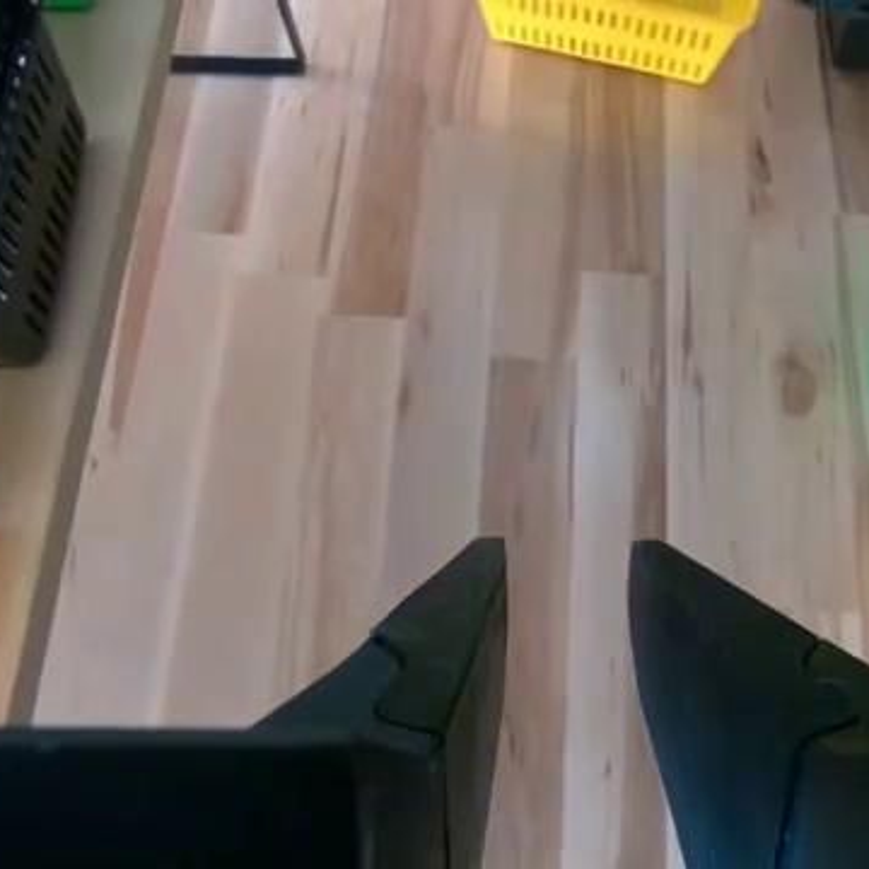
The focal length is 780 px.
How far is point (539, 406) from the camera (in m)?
0.388
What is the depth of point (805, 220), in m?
0.417
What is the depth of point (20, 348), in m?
0.224
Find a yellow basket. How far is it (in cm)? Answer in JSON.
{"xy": [662, 37], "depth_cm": 41.6}
